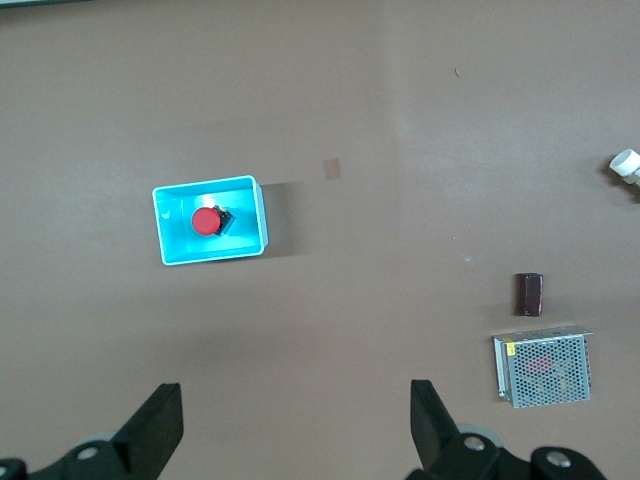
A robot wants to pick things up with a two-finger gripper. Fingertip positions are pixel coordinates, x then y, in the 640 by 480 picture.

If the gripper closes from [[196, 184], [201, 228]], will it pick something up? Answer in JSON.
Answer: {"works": false, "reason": "finger_hits_object"}

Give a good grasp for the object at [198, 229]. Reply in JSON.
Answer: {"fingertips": [[212, 200], [213, 242]]}

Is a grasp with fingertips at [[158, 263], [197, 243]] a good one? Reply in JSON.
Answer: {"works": true}

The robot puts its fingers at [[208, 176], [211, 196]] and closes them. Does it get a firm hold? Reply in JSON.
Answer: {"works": true}

